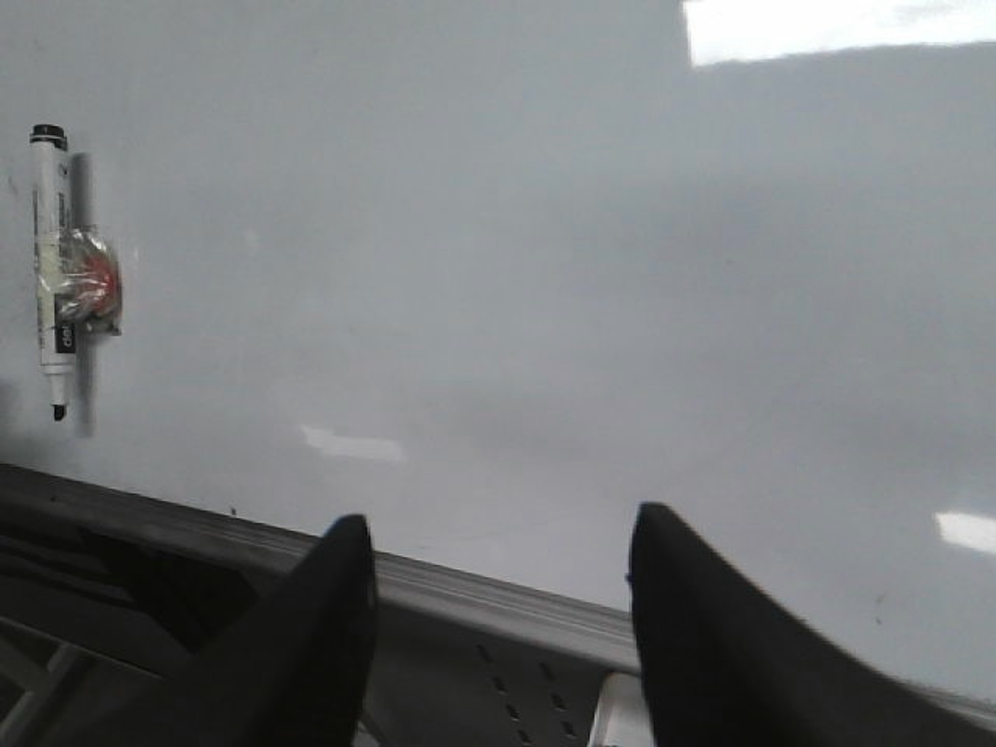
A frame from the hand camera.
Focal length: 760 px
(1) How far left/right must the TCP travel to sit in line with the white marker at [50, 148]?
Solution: Left: 22.0 centimetres
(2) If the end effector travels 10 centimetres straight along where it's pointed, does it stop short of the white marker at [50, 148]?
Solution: Yes
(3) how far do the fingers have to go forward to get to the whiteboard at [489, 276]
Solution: 19.8 centimetres
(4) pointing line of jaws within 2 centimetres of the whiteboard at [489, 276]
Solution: Yes
